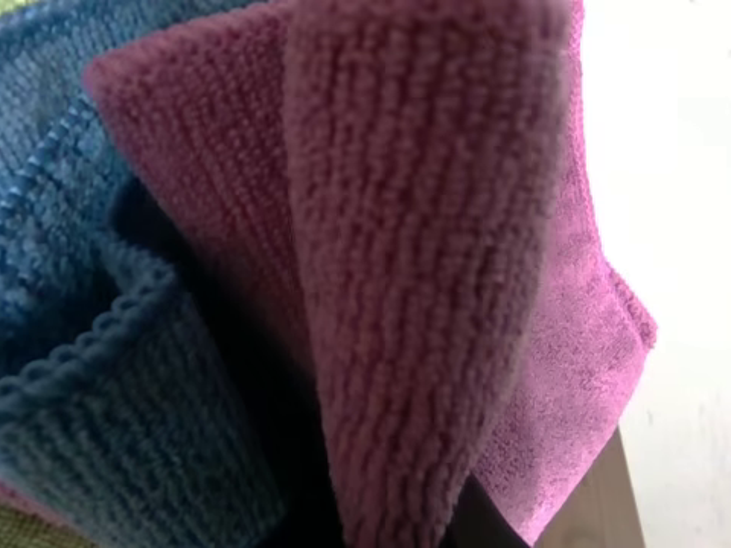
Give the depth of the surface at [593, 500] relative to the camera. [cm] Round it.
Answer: 44 cm
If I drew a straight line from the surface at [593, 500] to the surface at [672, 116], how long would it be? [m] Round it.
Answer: 0.35 m
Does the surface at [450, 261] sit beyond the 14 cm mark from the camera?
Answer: nope
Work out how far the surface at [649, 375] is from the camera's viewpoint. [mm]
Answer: 416 mm
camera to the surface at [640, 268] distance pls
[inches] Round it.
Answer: 14 in
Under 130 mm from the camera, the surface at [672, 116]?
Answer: nope
